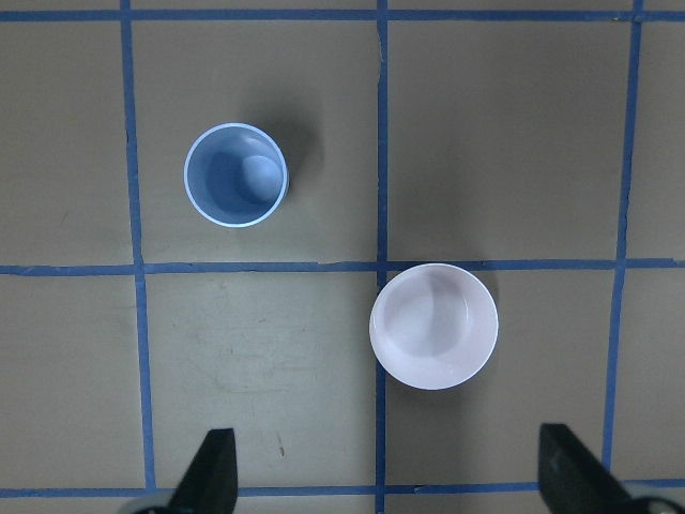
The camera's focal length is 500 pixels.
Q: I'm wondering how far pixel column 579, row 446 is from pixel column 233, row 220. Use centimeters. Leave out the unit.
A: 32.9
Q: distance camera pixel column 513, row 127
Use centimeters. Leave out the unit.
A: 48.0
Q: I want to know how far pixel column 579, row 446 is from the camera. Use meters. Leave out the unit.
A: 0.129
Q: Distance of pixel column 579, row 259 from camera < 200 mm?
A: no
